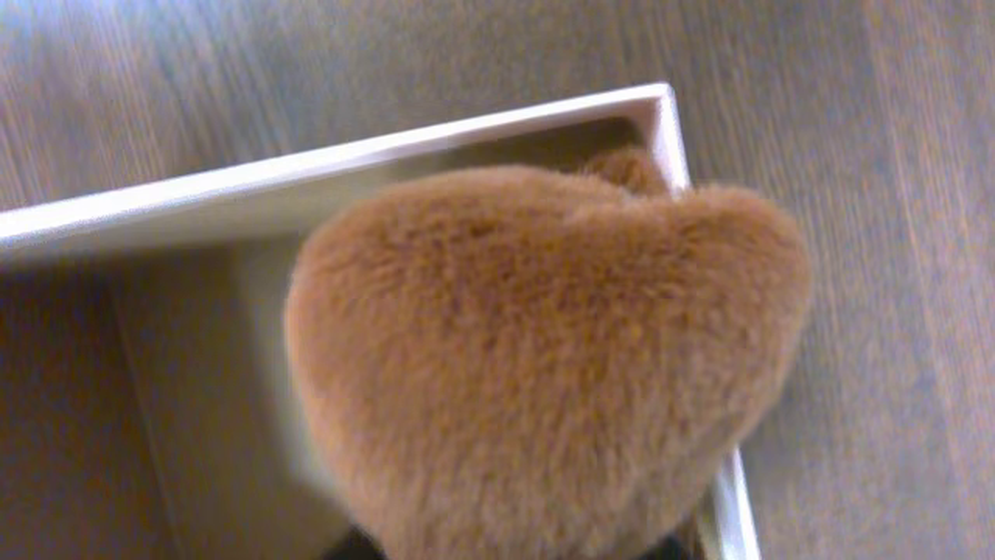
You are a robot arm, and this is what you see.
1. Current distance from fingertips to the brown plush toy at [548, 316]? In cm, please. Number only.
3.8
